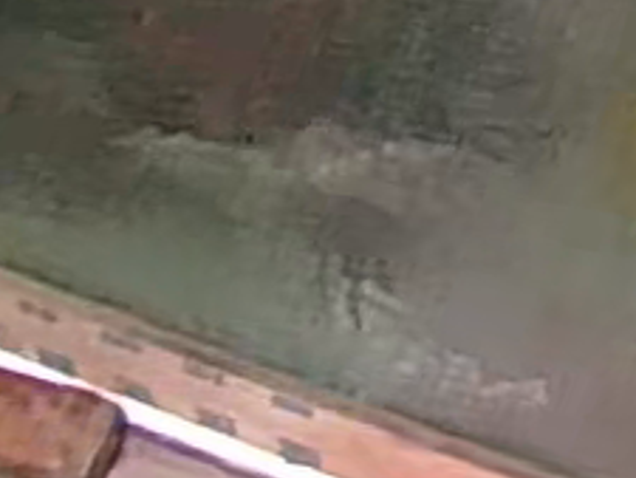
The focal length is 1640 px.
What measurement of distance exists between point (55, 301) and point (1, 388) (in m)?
0.045

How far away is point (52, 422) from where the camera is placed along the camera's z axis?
69.3 centimetres

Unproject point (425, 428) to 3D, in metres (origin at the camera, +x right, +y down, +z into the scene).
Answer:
(0.041, 0.072, 0.630)

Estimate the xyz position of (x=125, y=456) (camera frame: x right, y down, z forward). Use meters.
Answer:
(-0.080, 0.090, 0.697)

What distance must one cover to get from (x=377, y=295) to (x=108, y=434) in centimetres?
16.6

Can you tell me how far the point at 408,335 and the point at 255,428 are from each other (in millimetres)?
113

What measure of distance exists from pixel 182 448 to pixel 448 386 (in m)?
0.143

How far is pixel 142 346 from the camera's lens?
680 mm

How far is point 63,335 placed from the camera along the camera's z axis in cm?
70.0

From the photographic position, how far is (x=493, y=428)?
1.998 ft

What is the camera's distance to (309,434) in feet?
2.180

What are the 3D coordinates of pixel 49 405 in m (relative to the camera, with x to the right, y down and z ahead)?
(-0.111, 0.069, 0.696)

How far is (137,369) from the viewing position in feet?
2.276

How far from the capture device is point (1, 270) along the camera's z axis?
688 mm

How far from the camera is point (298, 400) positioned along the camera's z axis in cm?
65.1

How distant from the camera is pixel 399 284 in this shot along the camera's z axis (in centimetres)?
57.7

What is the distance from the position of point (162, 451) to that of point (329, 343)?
0.120 m
